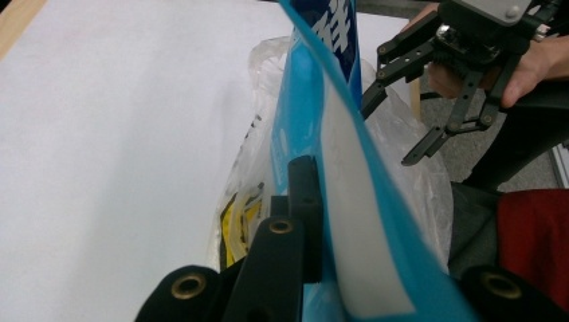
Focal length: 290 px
Guess how far the surface at (22,230) is from the lens. In cm, please. around 27.3cm
Guess how far the surface at (112,102) is from the lens. In cm, please. around 33.5cm
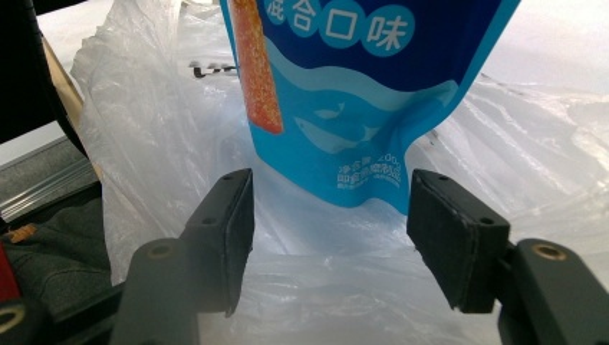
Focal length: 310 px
Guess how far the surface at (196,45) is from the lens. In cm, please. around 32.1cm
Guess how far the surface at (400,229) is from the lens. In cm, please. around 16.0cm
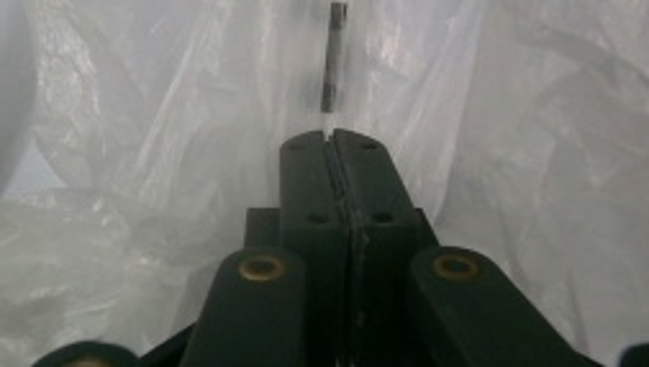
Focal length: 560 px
Guess how far the surface at (450,6) is from the lens. In cm, please. around 12.9cm
Guess how far the surface at (73,232) is from the lens. In cm, please. around 9.8cm
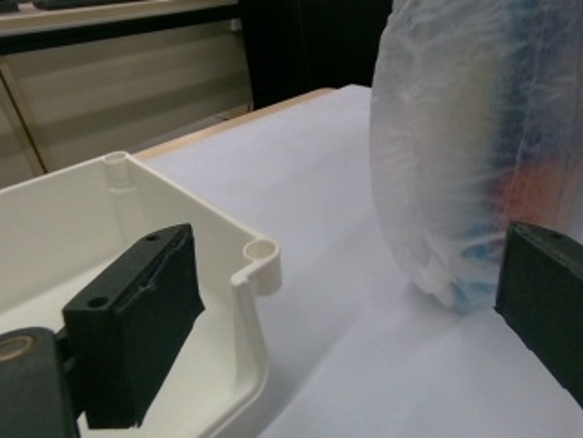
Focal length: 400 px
Guess how far the surface at (427,75) is from the lens. In cm, please. around 16.2cm
Guess how far the surface at (90,154) is from the lens. In cm, please. around 153.7cm
